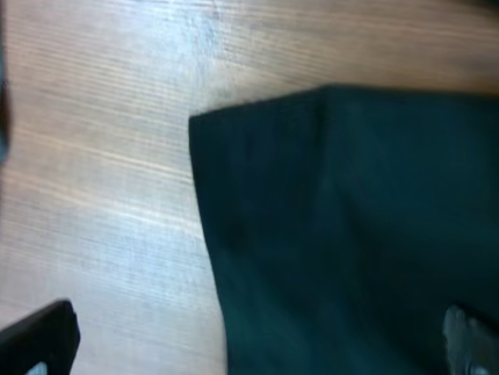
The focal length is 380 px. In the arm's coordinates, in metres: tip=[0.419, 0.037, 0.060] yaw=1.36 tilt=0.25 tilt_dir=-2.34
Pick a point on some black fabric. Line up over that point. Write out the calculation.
Black fabric: at (397, 202)
Where the gripper would land: (295, 215)
Error right in the picture ≈ 0.039 m
Error up in the picture ≈ 0.009 m
Picture right, in the arm's axes = (cos(yaw), sin(yaw)) = (cos(1.36), sin(1.36)) = (0.209, 0.978)
Picture up, in the arm's axes = (-sin(yaw), cos(yaw)) = (-0.978, 0.209)
Move = error right * picture right + error up * picture up = 0.039 * (0.209, 0.978) + 0.009 * (-0.978, 0.209) = (-0.001, 0.040) m
New position = tip + move = (0.419, 0.037) + (-0.001, 0.040) = (0.418, 0.077) m
Distance to move = sqrt((-0.001)^2 + 0.040^2) = 0.040 m
Lined up already (within 0.02 m)? 0.040 >= 0.02, so no
